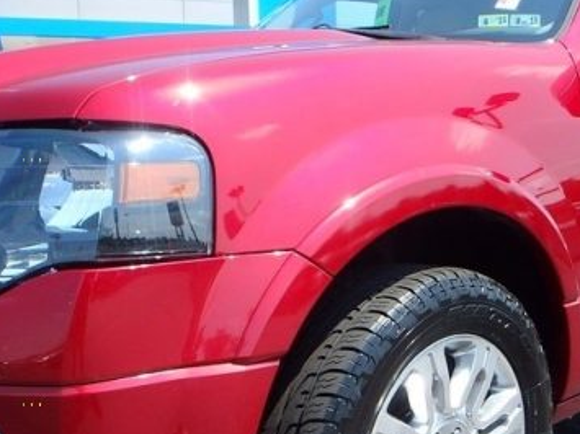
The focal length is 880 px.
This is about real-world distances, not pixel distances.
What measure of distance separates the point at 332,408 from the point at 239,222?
15.7 inches

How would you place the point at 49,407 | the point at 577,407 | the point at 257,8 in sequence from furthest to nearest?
the point at 257,8
the point at 577,407
the point at 49,407

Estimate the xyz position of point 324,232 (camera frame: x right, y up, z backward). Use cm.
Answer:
(7, -3, -168)

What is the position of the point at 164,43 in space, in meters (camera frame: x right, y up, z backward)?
(-0.29, 0.40, -2.13)

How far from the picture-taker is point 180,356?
59.8 inches

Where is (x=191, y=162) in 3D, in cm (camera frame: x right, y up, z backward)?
(-17, 9, -160)

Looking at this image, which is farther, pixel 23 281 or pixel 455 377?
pixel 455 377

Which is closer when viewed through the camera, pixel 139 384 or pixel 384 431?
pixel 139 384

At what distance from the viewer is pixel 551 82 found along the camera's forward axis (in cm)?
227

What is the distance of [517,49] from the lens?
227cm

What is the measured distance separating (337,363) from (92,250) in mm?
516

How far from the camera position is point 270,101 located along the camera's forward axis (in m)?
1.71

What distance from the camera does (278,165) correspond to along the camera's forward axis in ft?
5.48

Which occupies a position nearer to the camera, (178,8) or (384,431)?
(384,431)

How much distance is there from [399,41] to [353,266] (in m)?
0.64

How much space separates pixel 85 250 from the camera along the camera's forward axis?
1.51 metres

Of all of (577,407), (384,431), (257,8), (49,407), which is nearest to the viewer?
(49,407)

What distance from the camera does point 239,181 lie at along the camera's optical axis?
161 cm

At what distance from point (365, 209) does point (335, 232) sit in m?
0.09

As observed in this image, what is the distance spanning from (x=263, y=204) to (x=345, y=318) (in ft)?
1.06

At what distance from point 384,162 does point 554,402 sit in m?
0.97

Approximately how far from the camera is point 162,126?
1.59m

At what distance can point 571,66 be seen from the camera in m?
2.36
